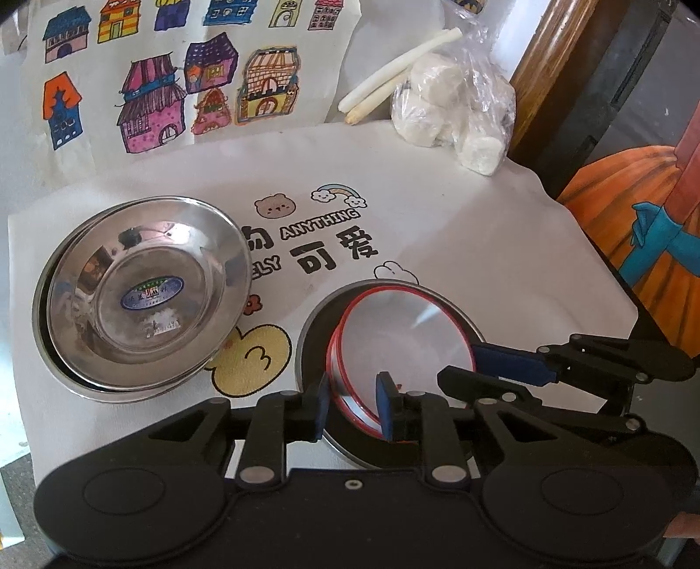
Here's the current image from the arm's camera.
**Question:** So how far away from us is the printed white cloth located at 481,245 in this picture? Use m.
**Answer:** 0.353 m or so.

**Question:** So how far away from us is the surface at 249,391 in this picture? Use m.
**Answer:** 0.198 m or so.

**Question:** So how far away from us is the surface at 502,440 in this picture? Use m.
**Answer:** 0.068 m or so.

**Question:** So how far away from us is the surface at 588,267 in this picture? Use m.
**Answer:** 0.415 m or so.

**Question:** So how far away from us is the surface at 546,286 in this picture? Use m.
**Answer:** 0.349 m or so.

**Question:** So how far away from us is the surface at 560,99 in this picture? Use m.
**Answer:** 0.474 m or so.

